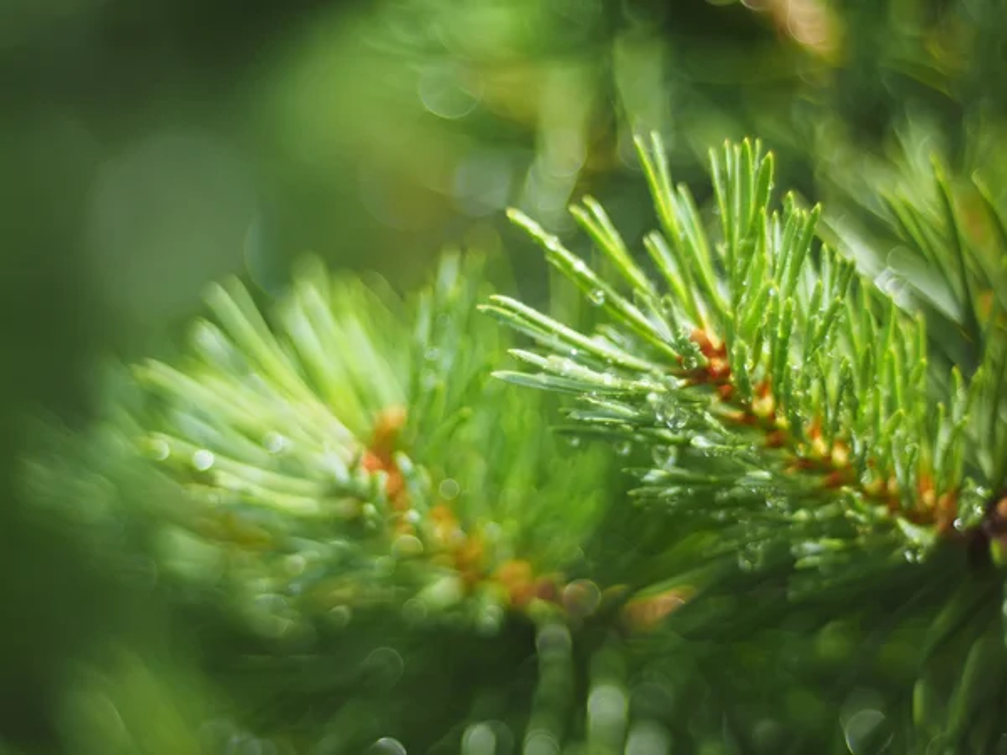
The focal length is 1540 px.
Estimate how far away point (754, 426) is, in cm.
23.8
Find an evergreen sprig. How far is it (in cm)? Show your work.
Pixel: (761, 369)
Edge pixels: (514, 213), (977, 515)
Size in the image = √((977 - 514)² + (515 - 213)²) = 553 px
True size ≈ 8.5 cm
Distance from the camera = focal length × true size / size in the image = 1540 × 8.5 / 553 = 23.7 cm
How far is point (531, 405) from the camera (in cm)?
28.5
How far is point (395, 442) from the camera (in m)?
0.28
